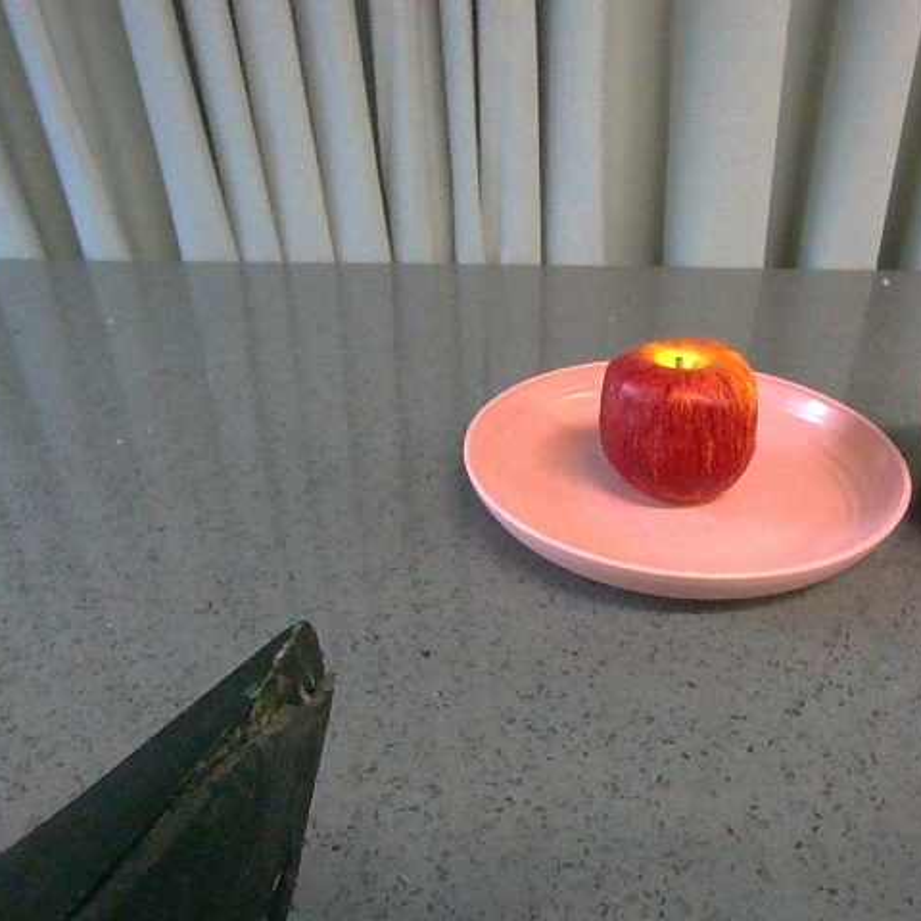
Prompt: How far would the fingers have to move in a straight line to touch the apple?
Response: ~21.6 centimetres

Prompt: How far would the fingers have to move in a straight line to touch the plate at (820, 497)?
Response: ~27.0 centimetres

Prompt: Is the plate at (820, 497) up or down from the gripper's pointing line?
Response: down

